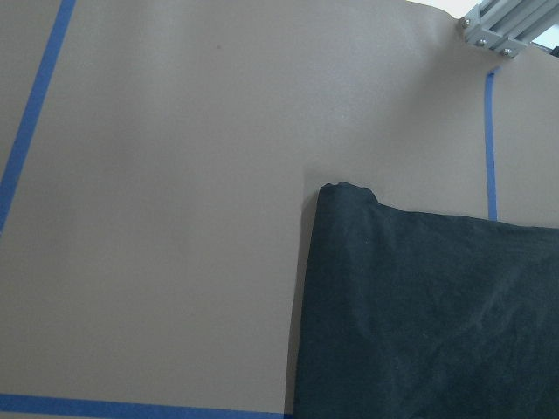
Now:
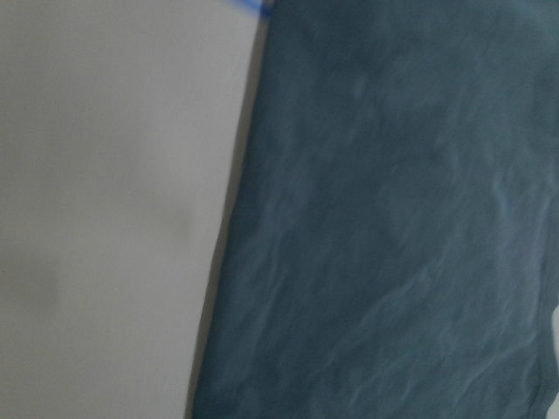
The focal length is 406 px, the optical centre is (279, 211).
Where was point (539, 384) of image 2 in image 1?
out of view
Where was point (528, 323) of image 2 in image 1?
out of view
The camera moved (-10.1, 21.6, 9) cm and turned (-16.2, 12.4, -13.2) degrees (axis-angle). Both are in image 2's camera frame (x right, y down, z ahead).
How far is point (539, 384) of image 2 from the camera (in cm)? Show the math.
Match in image 1: out of view, so can't triangulate
Depth: about 36.6 cm
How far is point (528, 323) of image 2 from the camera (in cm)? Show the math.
Match in image 1: out of view, so can't triangulate
Depth: about 35.5 cm
